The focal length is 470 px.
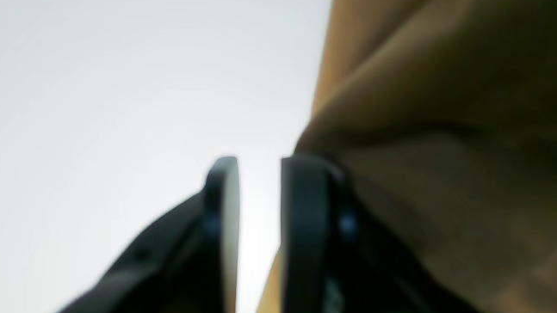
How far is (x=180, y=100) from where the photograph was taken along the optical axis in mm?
183

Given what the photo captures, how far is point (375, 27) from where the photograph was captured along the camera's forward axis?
0.144m

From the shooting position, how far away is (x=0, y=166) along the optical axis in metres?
0.213

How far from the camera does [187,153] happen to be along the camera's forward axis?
18.5 centimetres

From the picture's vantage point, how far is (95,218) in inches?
7.97

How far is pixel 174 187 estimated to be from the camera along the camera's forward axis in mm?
189

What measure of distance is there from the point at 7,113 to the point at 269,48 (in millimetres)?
123

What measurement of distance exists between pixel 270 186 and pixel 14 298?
15.2 cm

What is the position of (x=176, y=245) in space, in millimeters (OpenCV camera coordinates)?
(-19, 17, 87)

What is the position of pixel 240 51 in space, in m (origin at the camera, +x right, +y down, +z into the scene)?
(-0.014, -0.037, 0.174)

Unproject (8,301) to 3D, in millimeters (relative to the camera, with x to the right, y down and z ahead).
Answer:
(-138, 74, 228)

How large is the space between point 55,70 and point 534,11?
172 millimetres

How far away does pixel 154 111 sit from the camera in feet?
0.611

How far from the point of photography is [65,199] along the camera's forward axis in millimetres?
205

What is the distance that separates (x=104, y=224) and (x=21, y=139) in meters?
0.053

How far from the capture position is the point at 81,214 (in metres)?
0.204

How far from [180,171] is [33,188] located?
0.250 feet

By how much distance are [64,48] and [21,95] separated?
0.031m
